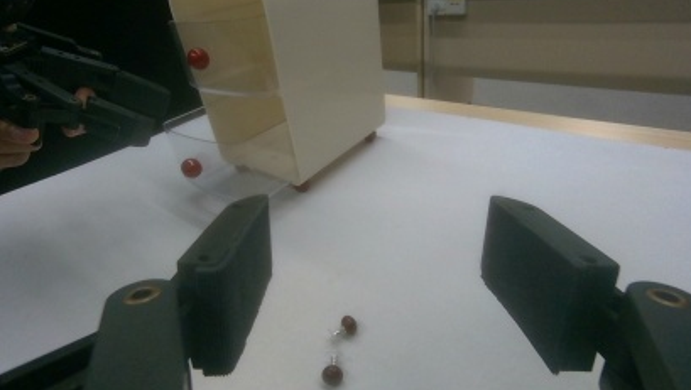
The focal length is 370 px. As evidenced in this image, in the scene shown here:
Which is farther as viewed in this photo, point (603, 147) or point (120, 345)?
point (603, 147)

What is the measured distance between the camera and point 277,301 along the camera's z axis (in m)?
0.250

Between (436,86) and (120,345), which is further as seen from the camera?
(436,86)

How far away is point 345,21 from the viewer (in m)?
0.339

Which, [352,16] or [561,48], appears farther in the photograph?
[561,48]

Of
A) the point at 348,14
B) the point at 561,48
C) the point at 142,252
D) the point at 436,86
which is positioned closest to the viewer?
the point at 142,252

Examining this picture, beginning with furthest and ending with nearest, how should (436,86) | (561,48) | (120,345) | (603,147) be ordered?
(436,86) → (561,48) → (603,147) → (120,345)

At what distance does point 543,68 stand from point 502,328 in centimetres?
154.1

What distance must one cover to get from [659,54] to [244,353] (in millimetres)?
1595

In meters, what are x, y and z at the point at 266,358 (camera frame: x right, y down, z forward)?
(-0.046, 0.096, 0.214)

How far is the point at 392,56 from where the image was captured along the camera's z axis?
182.5 cm

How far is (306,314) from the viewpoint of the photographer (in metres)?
0.237

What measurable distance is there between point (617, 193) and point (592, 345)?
0.298 m

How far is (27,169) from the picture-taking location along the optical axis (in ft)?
1.525

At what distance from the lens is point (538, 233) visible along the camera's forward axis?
7.9 cm

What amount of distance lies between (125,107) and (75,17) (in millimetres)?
273

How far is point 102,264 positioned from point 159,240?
0.047 m

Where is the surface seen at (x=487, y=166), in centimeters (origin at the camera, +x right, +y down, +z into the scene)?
(14.1, -2.9, 36.6)

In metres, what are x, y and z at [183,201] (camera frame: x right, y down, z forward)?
(-0.166, 0.007, 0.375)

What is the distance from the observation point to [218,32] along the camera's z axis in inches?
11.12

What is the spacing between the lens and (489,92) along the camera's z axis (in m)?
1.646

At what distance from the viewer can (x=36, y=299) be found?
278 mm

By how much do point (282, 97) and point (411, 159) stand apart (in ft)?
0.523
